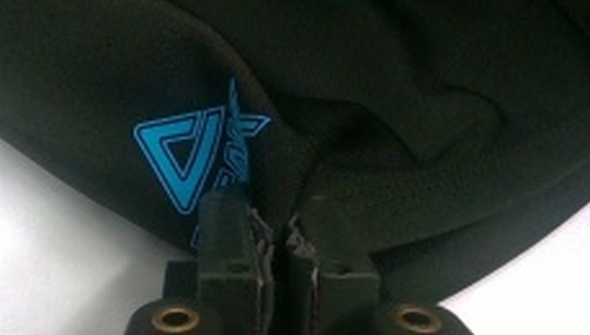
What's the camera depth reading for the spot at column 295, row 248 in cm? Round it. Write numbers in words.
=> nine centimetres
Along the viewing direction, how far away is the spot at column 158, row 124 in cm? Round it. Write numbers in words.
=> twelve centimetres
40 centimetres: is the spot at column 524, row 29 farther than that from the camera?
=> no
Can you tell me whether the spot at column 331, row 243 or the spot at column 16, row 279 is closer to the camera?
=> the spot at column 331, row 243
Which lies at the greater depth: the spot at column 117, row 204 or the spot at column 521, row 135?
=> the spot at column 521, row 135
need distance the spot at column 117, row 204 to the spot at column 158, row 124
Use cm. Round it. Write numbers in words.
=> two centimetres
